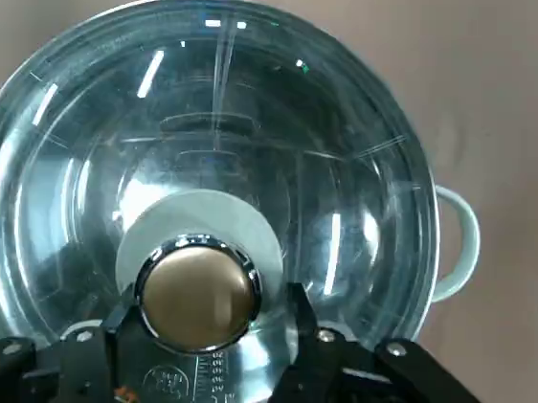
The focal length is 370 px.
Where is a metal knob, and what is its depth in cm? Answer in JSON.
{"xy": [199, 290], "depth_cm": 12.7}
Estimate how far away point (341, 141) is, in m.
0.201
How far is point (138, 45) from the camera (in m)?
0.184
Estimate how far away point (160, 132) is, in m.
0.214
